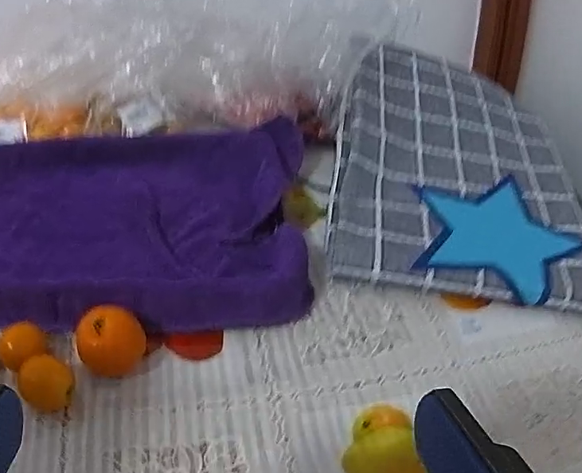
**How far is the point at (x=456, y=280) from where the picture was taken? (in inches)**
13.6in

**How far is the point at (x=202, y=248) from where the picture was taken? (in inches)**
14.6in

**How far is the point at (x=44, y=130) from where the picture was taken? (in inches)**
18.3in

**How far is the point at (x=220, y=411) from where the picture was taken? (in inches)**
10.6in

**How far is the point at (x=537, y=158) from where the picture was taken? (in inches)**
18.3in

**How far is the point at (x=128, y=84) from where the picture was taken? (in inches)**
19.5in

